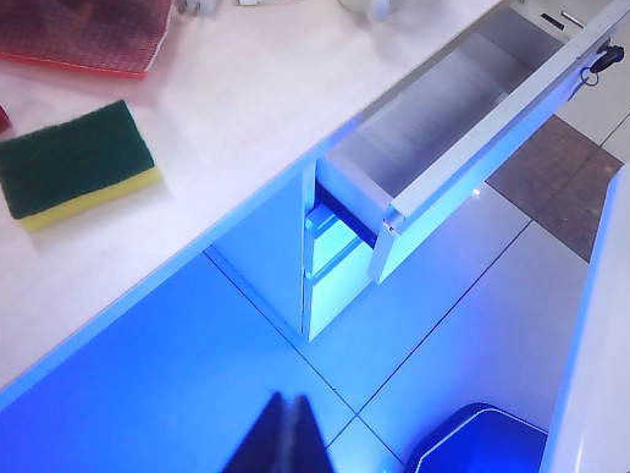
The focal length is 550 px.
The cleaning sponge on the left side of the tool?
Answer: Yes
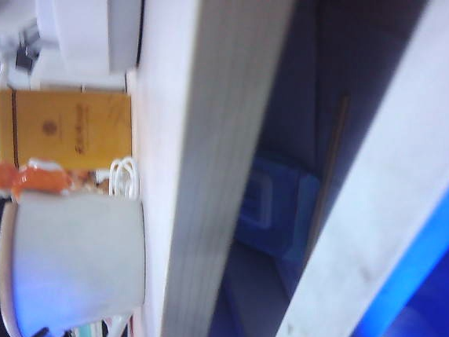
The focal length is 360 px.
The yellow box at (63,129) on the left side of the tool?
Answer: Yes
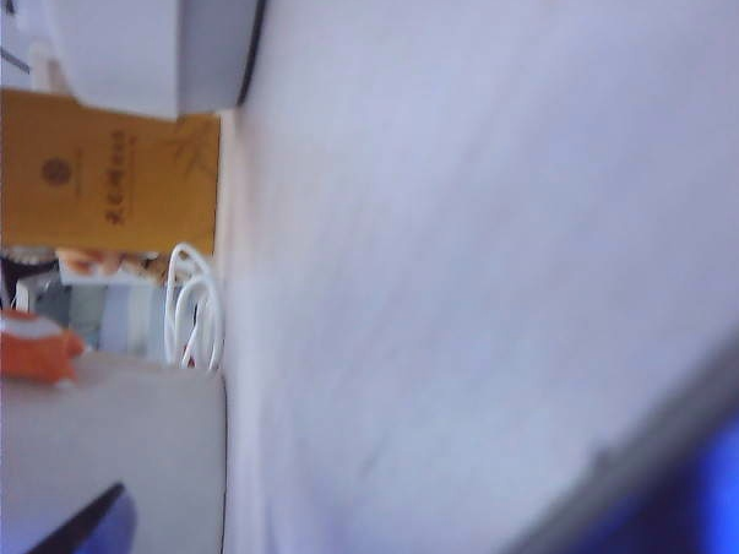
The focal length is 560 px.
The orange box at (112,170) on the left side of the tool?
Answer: Yes
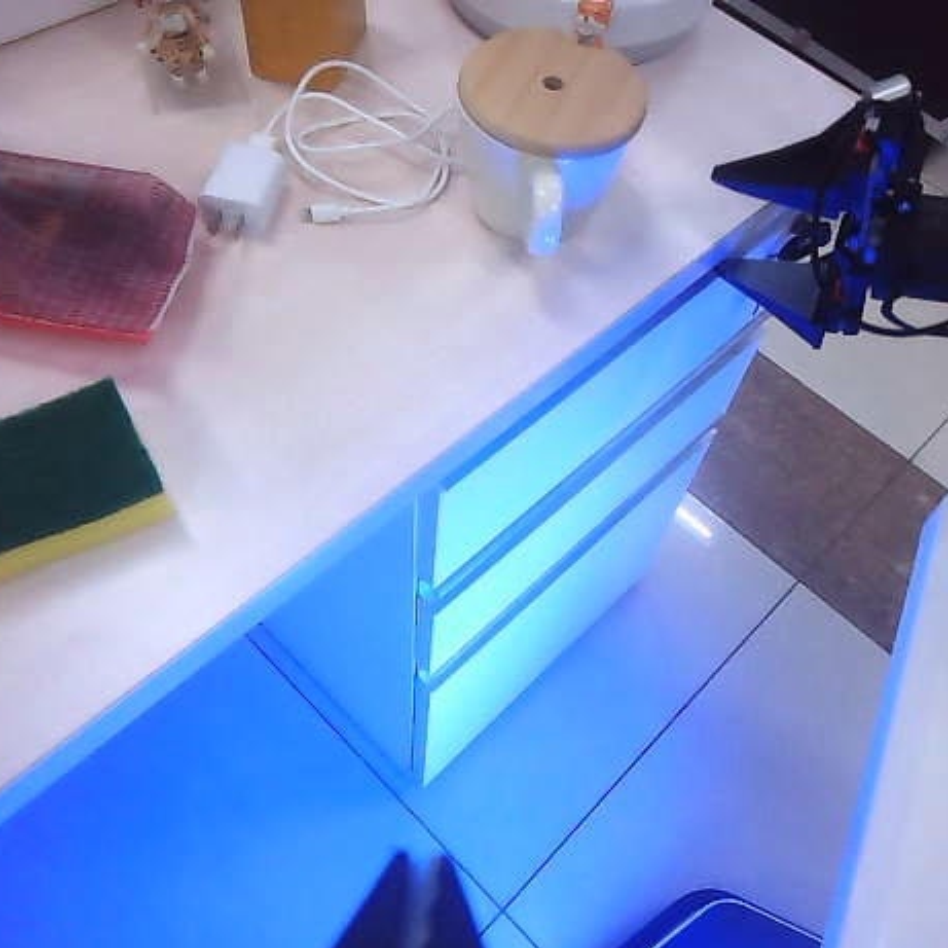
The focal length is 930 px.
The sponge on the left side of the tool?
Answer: Yes
